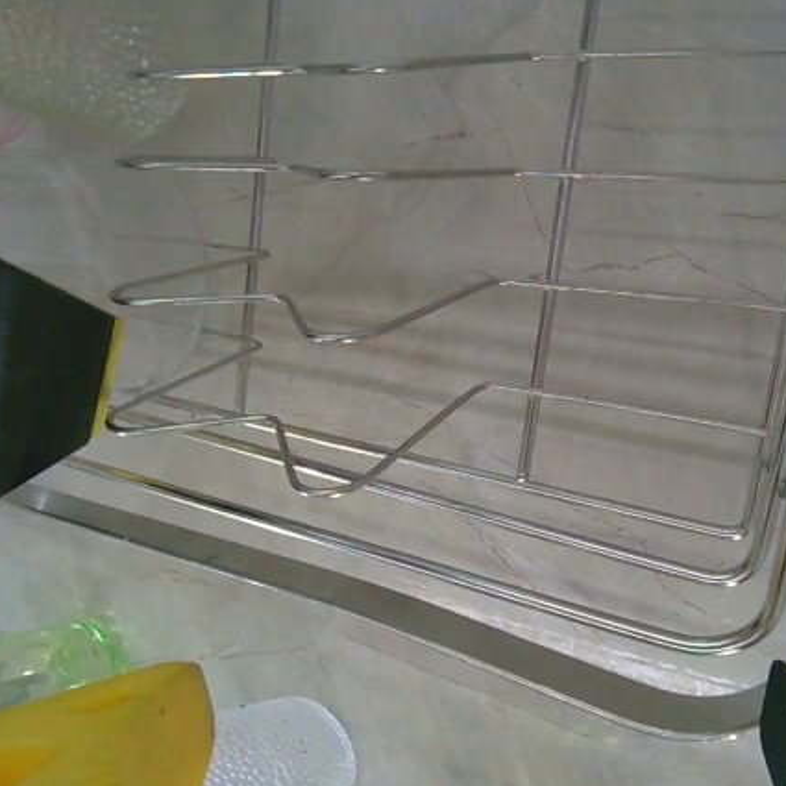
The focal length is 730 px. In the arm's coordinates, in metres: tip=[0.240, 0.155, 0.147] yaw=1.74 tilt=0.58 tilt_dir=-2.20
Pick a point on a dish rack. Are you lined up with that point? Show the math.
Dish rack: pixel (585, 635)
Spot straight below the gripper: (678, 519)
Offset right in the image ≈ -0.029 m
Offset up in the image ≈ -0.041 m
Image right, in the arm's axes = (cos(yaw), sin(yaw)) = (cos(1.74), sin(1.74)) = (-0.168, 0.986)
Image up, in the arm's axes = (-sin(yaw), cos(yaw)) = (-0.986, -0.168)
Move = offset right × image right + offset up × image up = -0.029 × (-0.168, 0.986) + (-0.041) × (-0.986, -0.168) = (0.045, -0.022) m
Goal = tip + move = (0.240, 0.155) + (0.045, -0.022) = (0.285, 0.133) m
Distance to move = √(0.045² + (-0.022)²) = 0.050 m
Lined up (within 0.02 m)? 0.050 ≥ 0.02, so no
